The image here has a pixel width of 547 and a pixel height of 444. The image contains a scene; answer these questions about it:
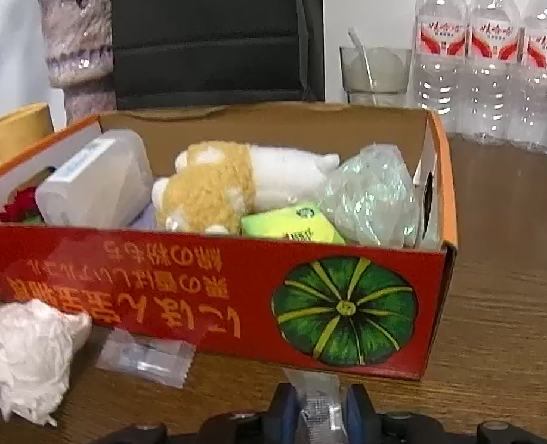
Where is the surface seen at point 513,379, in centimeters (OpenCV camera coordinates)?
(11.4, 7.3, 17.8)

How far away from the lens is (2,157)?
0.534 meters

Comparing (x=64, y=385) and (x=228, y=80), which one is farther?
(x=228, y=80)

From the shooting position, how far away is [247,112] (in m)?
0.386

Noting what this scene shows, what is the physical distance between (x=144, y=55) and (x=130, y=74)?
0.034 m

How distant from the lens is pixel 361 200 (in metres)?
0.255

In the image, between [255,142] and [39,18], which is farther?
[39,18]

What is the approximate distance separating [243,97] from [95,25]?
0.822 ft

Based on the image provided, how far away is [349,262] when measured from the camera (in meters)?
0.160

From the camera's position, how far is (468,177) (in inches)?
16.07

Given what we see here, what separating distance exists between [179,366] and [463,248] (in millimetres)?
204

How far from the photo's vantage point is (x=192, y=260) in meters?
0.182

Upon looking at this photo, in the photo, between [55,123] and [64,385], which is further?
[55,123]

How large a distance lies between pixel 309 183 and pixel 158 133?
0.195 meters

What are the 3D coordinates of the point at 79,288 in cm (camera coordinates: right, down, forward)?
(-10.2, 3.2, 21.4)

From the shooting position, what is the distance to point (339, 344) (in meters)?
0.183

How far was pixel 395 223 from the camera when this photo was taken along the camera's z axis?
0.242 meters
